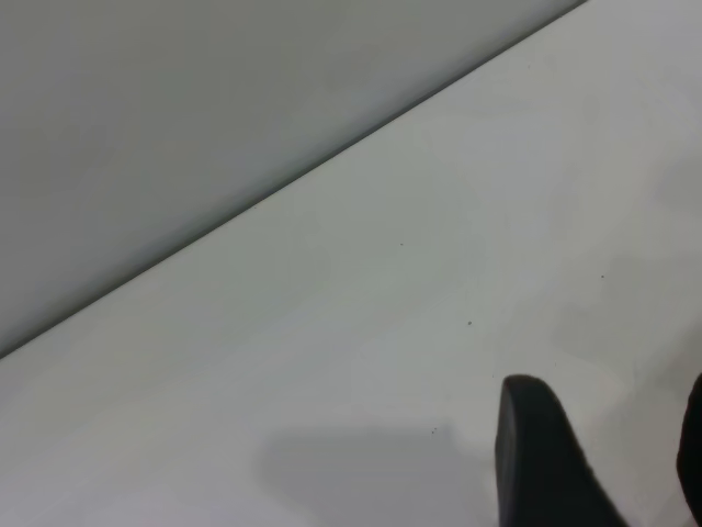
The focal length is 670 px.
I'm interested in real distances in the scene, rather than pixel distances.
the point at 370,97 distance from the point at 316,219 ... 3.2 inches
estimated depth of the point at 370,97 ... 15.9 inches
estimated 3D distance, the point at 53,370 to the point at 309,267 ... 5.9 inches
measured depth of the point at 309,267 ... 14.8 inches
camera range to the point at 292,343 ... 14.2 inches
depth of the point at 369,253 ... 14.7 inches
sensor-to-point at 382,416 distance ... 13.5 inches
